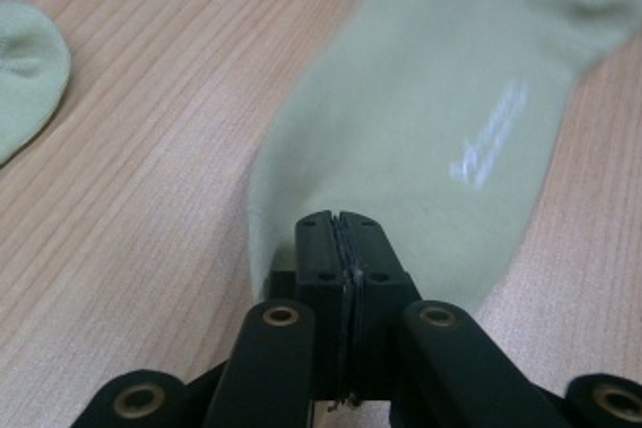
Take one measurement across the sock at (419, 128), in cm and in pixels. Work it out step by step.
Actual size: about 8.0 cm
Endpoints: (313, 68), (537, 194)
Size in the image = sqrt((537 - 313)^2 + (194 - 68)^2) = 257 px
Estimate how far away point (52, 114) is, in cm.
13.5
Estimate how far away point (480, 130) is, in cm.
13.3
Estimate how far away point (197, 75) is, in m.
0.144
